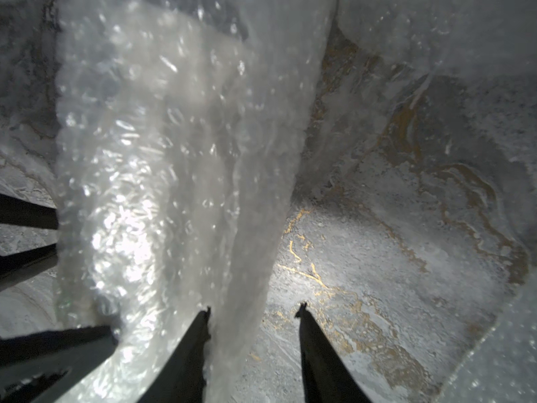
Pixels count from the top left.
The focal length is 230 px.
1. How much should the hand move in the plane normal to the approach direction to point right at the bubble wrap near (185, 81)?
left 2.4 centimetres, up 8.7 centimetres
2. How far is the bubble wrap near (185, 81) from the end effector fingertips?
9.2 centimetres
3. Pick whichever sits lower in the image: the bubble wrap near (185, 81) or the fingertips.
the fingertips
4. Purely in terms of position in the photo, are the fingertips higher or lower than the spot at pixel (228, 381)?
higher
